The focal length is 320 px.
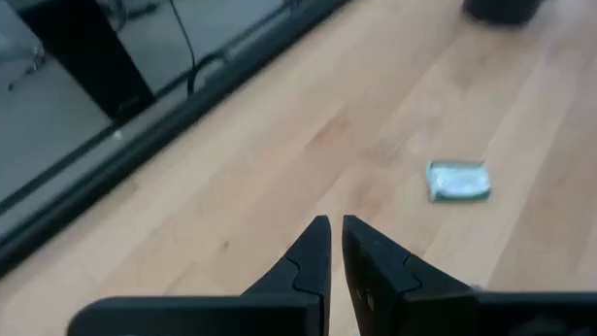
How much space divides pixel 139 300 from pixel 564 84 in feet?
1.441

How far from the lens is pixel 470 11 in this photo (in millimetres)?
406

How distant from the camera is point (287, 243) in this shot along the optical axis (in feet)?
0.843

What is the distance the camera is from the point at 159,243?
10.49 inches

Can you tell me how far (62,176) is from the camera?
4.866 ft

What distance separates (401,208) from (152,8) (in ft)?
8.484

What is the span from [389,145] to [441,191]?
66mm

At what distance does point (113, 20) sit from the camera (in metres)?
2.157

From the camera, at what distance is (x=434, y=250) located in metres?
0.244

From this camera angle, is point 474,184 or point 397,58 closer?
point 474,184

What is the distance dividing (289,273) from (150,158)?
29.4cm

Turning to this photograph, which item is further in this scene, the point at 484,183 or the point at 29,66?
the point at 29,66

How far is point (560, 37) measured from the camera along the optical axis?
376 millimetres

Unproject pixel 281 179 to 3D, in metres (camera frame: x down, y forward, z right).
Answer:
(0.010, 0.293, -0.016)

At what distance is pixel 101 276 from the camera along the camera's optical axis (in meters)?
0.254

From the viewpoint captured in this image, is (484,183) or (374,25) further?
(374,25)

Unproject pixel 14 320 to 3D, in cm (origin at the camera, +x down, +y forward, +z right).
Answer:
(11.6, 24.0, -21.5)

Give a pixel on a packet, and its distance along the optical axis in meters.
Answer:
(458, 180), 0.274 meters
